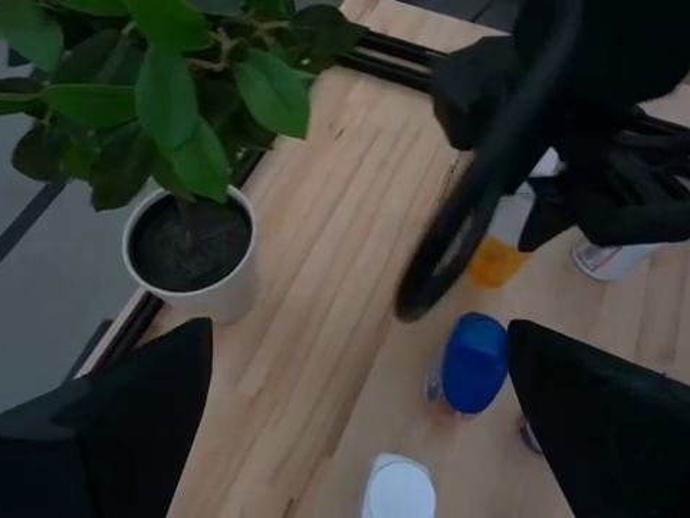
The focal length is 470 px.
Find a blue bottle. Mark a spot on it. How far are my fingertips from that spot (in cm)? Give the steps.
Where the fingertips would meet: at (369, 344), depth: about 11.0 cm
Blue bottle: at (465, 379), depth: about 29.4 cm
Forward = object depth - fingertip depth = 29.4 - 11.0 = 18.4 cm
Right of the fingertips: about 7.8 cm
Down from the fingertips: about 5.4 cm
Straight-line distance = sqrt(forward^2 + right^2 + down^2) = sqrt(18.4^2 + 7.8^2 + 5.4^2) = 20.7 cm
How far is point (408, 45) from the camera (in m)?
0.758
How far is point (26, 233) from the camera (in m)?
1.603
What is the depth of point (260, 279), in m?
0.582
